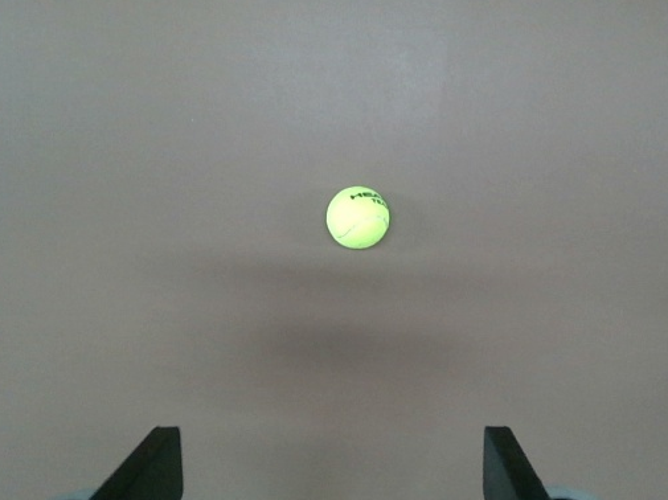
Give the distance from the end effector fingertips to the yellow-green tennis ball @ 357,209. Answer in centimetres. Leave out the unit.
36.6
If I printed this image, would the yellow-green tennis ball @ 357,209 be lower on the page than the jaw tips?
no
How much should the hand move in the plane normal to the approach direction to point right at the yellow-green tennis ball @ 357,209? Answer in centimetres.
right by 0.1; up by 6.3
